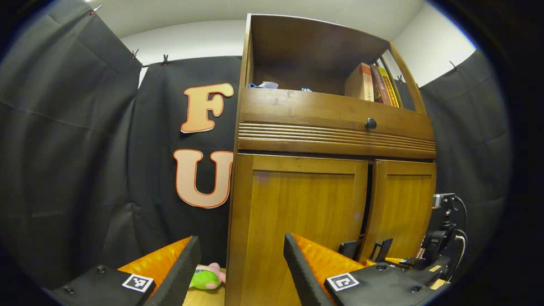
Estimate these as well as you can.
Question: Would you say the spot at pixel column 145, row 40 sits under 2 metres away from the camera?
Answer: Yes.

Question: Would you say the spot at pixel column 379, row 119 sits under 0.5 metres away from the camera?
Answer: Yes.

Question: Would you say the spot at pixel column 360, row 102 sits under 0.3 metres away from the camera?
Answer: No.

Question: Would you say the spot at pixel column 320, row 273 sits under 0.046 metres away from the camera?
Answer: No.

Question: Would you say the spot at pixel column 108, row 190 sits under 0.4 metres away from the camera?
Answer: No.

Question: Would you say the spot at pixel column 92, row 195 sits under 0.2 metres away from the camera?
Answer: No.

